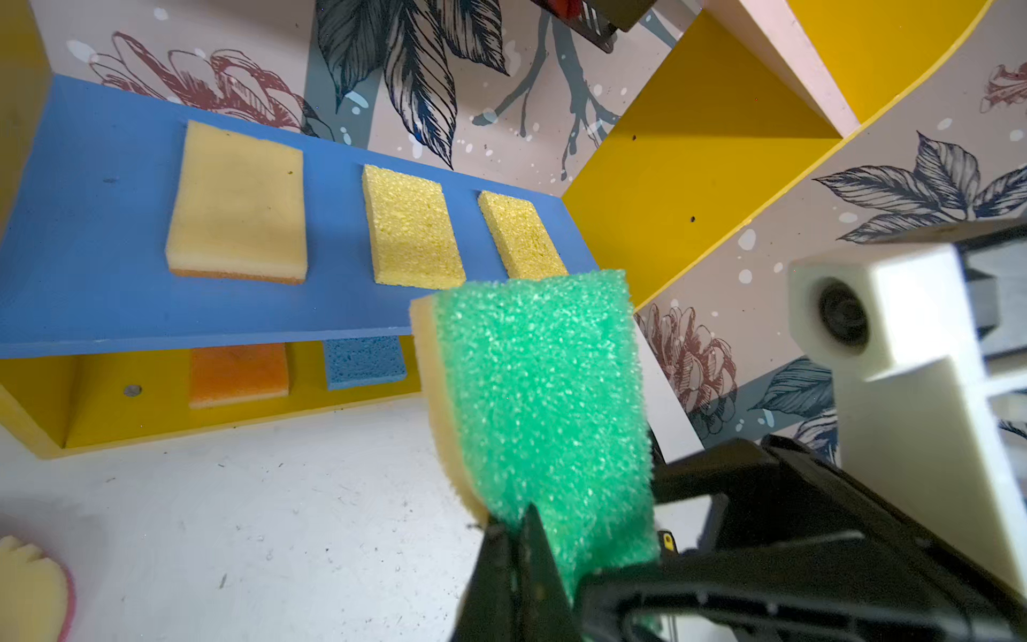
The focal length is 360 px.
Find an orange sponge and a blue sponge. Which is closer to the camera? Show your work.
Orange sponge: pixel (237, 373), depth ≈ 30.7 cm
Blue sponge: pixel (361, 362), depth ≈ 37.2 cm
Depths: 30.7 < 37.2
Answer: orange sponge
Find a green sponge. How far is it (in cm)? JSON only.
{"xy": [526, 349], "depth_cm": 9.6}
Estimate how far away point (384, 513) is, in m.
0.336
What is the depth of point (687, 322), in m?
0.742
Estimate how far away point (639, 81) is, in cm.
61.1
